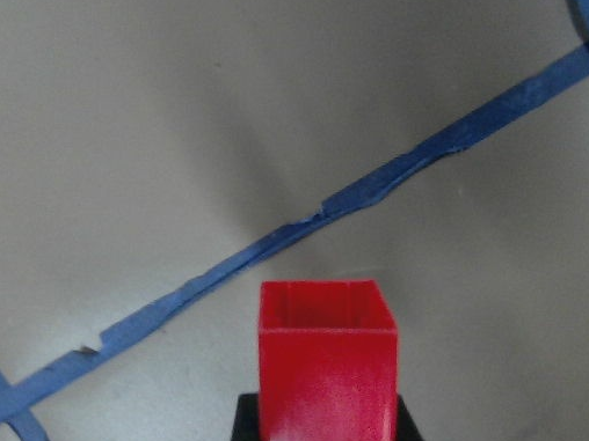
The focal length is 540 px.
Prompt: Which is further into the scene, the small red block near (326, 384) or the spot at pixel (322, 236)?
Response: The spot at pixel (322, 236)

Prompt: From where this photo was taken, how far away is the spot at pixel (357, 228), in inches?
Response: 7.3 in

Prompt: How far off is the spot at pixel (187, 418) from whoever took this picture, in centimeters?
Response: 19.3 cm

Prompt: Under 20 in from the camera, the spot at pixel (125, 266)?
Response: Yes

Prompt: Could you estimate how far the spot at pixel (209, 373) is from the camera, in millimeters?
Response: 191 mm

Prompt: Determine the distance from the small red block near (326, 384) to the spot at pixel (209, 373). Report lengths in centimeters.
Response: 8.1 cm

